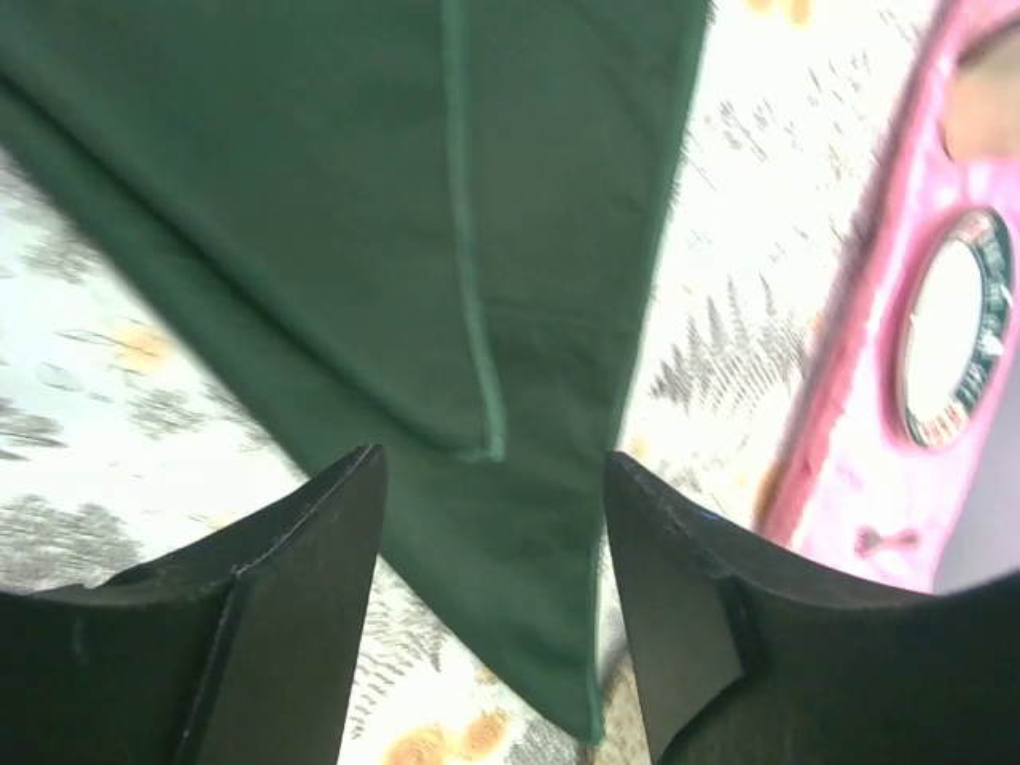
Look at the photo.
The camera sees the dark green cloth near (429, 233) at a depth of 23.9cm.
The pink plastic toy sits 51.6cm from the camera.
